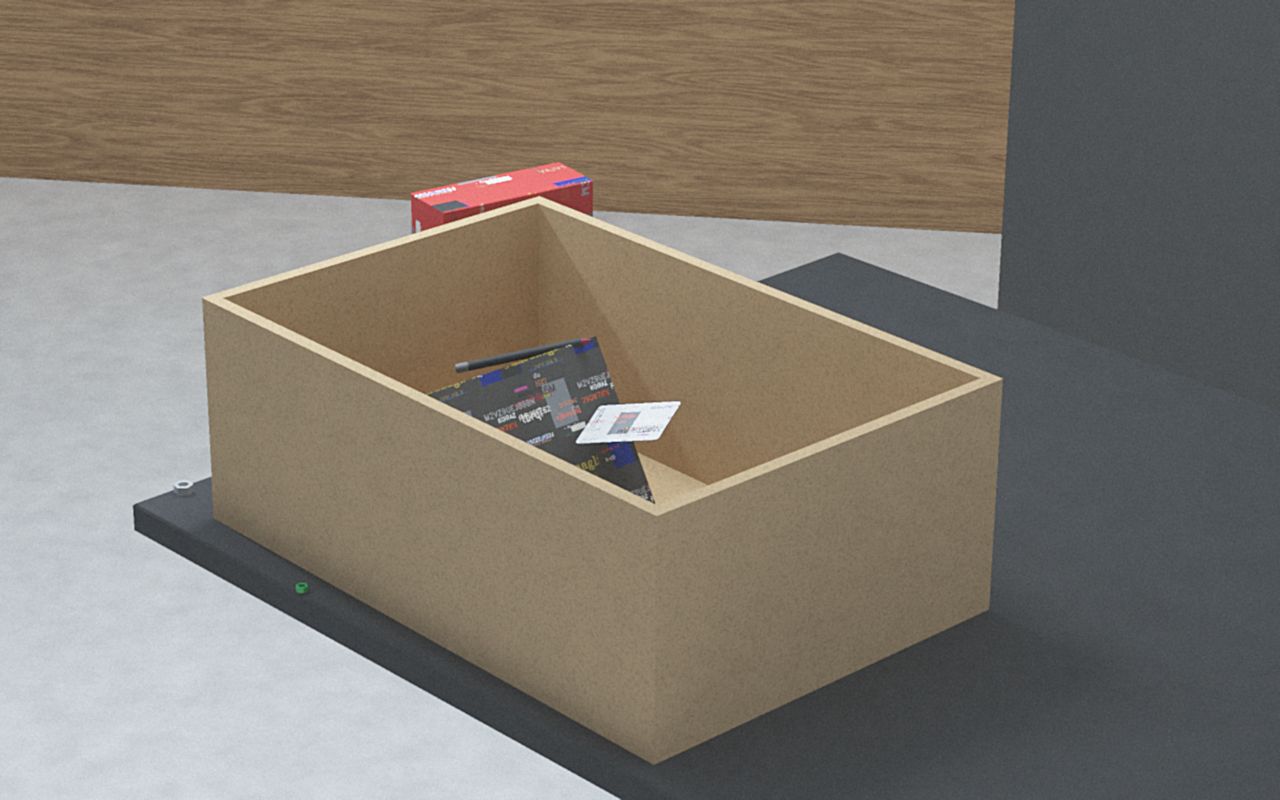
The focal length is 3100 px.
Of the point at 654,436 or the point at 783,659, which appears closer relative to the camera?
the point at 783,659

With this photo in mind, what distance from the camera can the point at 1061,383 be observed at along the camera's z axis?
3171mm

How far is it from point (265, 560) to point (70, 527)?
194.4cm

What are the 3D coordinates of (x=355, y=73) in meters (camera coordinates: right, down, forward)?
(-0.541, -0.621, 5.893)

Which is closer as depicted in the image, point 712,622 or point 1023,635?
point 712,622

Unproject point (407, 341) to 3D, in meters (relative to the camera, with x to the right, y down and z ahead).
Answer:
(-0.221, -0.056, 2.950)

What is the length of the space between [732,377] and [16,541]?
2.04 metres

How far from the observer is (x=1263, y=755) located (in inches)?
97.87

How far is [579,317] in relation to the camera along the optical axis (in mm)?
3012

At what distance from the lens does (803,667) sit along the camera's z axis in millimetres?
2559

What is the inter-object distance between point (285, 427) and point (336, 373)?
0.11 m

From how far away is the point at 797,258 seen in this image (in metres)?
5.71

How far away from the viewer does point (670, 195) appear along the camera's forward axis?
19.357 feet

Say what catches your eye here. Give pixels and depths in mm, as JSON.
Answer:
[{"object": "pen", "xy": [518, 355], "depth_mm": 2801}]

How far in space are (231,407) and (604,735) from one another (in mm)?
518

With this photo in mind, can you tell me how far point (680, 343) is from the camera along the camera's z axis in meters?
2.91

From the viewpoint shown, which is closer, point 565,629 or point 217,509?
point 565,629

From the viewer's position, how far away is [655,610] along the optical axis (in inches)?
94.87
